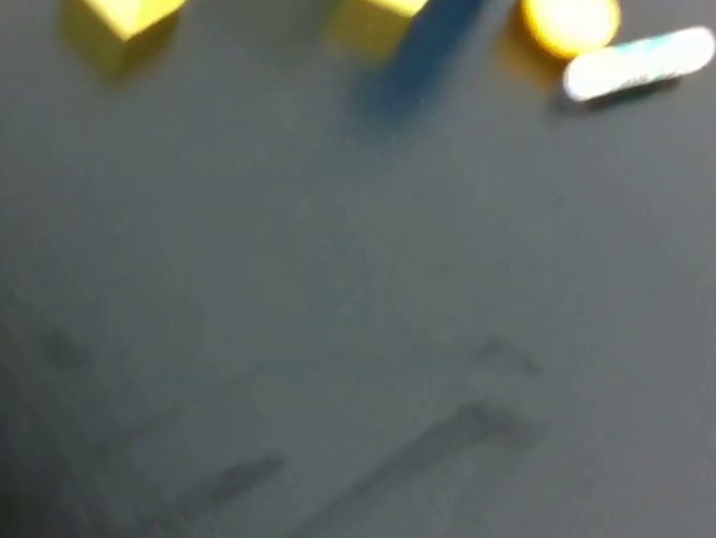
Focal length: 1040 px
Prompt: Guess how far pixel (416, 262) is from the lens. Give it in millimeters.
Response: I'd say 440 millimeters.

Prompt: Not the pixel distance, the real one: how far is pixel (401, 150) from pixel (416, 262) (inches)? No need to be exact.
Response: roughly 2 inches

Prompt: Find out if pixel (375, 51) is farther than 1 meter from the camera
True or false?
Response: false

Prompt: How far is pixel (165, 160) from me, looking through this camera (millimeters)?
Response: It's about 408 millimeters away.

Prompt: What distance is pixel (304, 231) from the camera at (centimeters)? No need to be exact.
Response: About 42 centimeters from the camera.

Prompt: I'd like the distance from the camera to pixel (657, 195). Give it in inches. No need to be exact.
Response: 21 inches.

